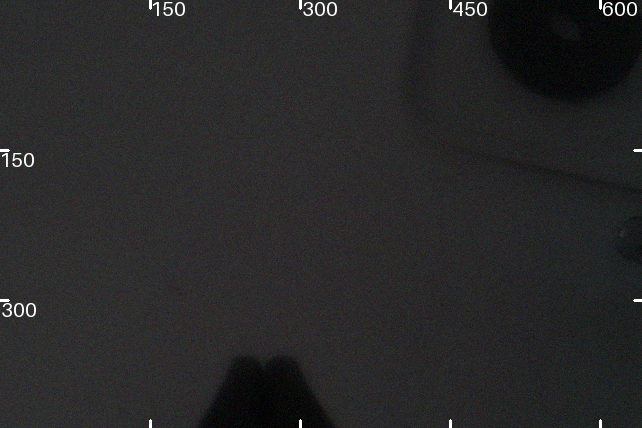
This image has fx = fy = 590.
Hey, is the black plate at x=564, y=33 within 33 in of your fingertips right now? yes
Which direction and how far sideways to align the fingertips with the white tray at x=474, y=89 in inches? 5.3 in right
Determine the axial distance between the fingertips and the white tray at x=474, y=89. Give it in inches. 11.0 in
